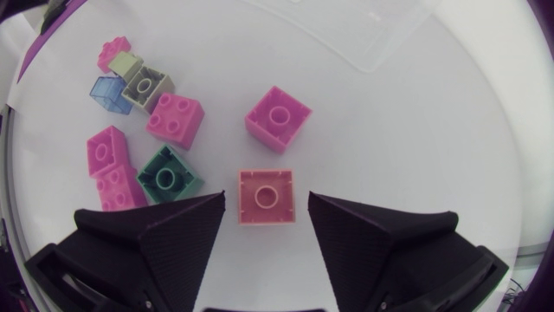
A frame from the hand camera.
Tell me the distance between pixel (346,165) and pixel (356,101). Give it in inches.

2 inches

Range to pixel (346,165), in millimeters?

138 millimeters

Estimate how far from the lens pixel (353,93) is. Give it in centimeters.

16 centimeters

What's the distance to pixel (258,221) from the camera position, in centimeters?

11 centimeters

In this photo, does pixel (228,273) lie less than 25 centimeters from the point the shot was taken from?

yes

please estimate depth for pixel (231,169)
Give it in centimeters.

13 centimeters

